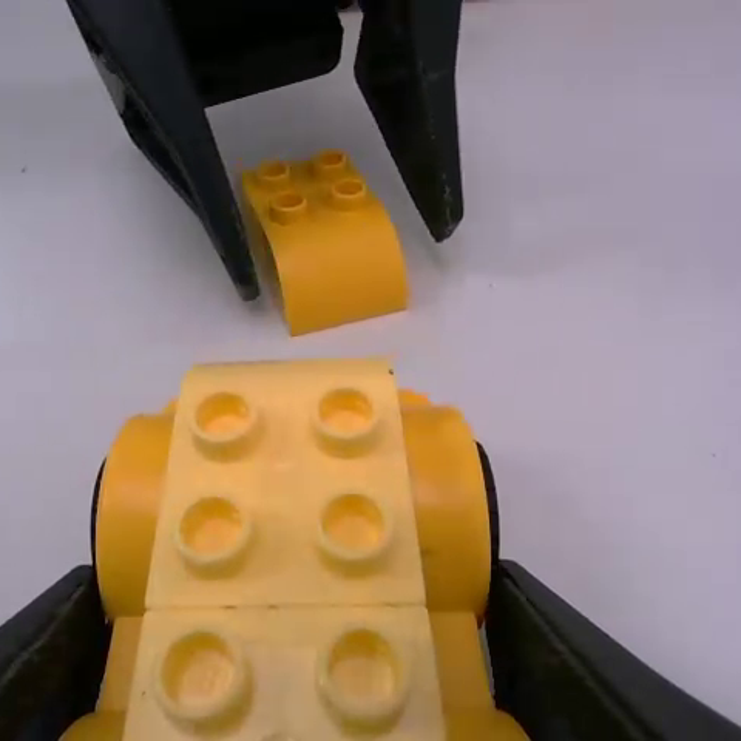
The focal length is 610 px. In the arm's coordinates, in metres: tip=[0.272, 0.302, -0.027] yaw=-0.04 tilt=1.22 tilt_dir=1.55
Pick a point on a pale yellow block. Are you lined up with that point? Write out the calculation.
Pale yellow block: at (286, 502)
Where the gripper would land if lowered vertically: (298, 599)
Error right in the picture ~ 0.000 m
Error up in the picture ~ 0.000 m
Picture right, in the arm's axes = (cos(yaw), sin(yaw)) = (cos(-0.04), sin(-0.04)) = (0.999, -0.040)
Picture up, in the arm's axes = (-sin(yaw), cos(yaw)) = (0.040, 0.999)
Move = error right * picture right + error up * picture up = 0.000 * (0.999, -0.040) + 0.000 * (0.040, 0.999) = (0.000, 0.000) m
Goal = tip + move = (0.272, 0.302) + (0.000, 0.000) = (0.272, 0.302) m
Distance to move = sqrt(0.000**2 + 0.000**2) = 0.000 m
Lined up (within 0.02 m)? 0.000 < 0.02, so yes
